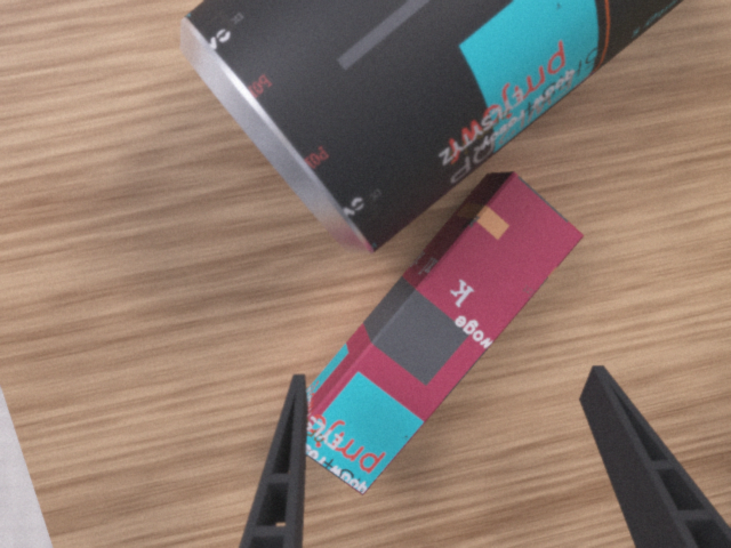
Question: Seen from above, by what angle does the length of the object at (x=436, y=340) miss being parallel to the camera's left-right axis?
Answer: About 50°.

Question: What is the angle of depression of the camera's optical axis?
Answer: About 79°.

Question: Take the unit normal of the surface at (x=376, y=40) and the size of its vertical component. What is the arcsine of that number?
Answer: About 90°.

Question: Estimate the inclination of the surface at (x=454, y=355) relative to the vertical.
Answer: About 90°.

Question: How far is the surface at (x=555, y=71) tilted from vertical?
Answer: About 41°.

